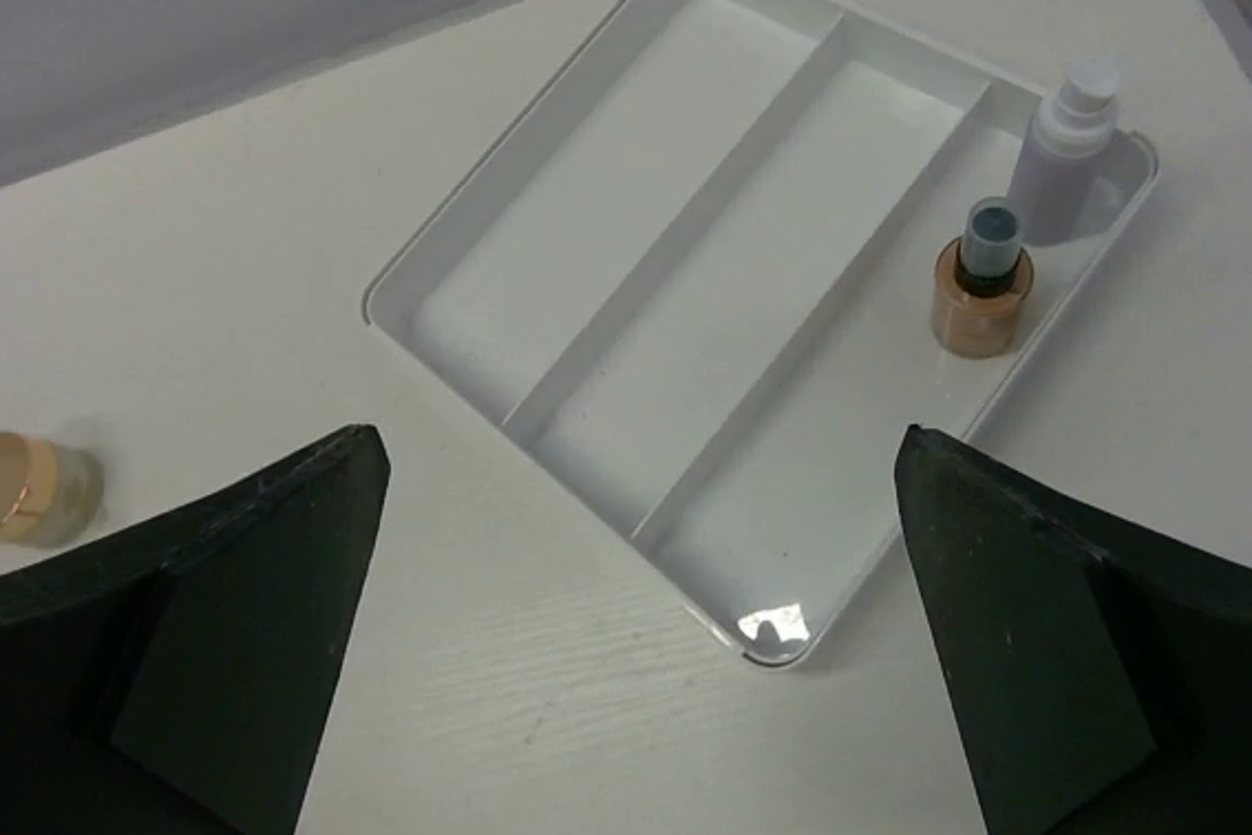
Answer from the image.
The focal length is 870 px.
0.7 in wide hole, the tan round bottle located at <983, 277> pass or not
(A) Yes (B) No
(B)
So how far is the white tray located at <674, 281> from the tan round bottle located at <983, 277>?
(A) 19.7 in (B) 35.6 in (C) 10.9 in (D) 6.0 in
(D)
